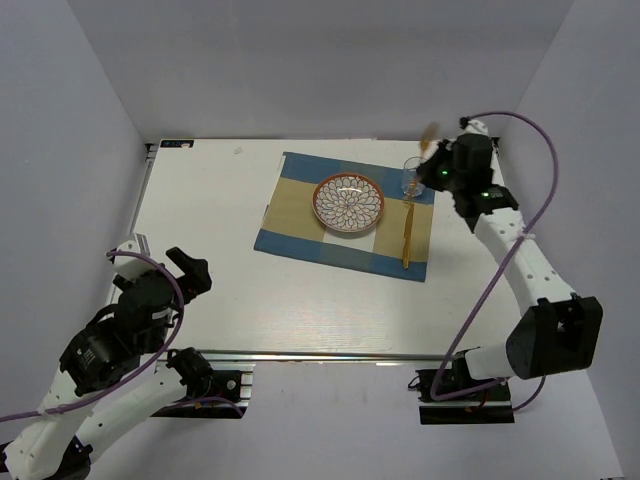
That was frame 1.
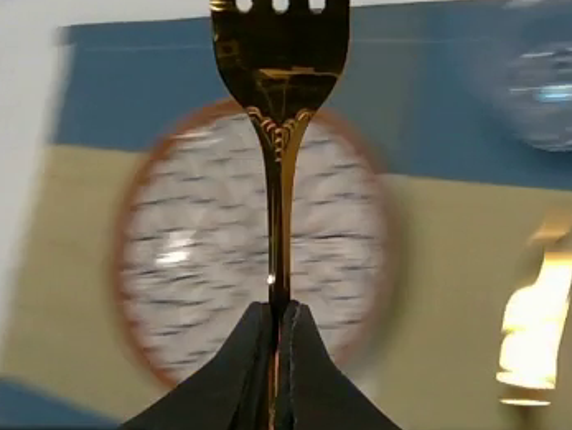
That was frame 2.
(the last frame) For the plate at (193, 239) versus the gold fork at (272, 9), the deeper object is the plate.
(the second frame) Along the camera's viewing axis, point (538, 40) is 37.9 cm out.
